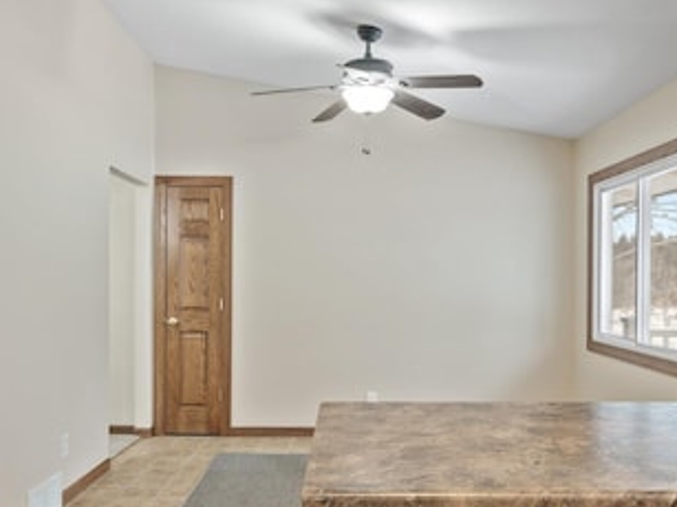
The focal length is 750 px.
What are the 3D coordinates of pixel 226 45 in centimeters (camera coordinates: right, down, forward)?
(-74, -139, 515)

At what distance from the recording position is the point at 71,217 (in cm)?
437

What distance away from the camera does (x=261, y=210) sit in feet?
19.6

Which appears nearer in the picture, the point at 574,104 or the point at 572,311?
the point at 574,104

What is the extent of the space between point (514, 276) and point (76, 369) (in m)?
3.34

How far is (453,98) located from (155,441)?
3411 millimetres

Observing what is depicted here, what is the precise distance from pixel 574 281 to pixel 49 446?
157 inches

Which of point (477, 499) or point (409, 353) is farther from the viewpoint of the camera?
point (409, 353)

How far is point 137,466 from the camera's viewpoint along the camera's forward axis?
5026mm

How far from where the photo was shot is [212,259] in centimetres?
598

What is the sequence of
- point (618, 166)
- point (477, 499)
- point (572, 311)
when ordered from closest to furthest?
point (477, 499)
point (618, 166)
point (572, 311)

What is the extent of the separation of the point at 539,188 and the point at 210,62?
2721 mm

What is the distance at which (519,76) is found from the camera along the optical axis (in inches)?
182

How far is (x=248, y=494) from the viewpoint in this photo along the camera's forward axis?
14.2 feet

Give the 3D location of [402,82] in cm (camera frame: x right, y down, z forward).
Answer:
(34, -87, 387)

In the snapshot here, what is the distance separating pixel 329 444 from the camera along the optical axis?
166cm

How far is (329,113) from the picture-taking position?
464cm

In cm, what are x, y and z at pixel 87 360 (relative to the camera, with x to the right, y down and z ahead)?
(-151, 65, 459)

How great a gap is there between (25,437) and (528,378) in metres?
3.76

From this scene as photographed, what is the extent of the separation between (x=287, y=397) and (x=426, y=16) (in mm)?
3258

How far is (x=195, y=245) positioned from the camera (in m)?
6.00

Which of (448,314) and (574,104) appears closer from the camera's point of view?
(574,104)

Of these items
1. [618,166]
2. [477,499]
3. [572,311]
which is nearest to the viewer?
[477,499]
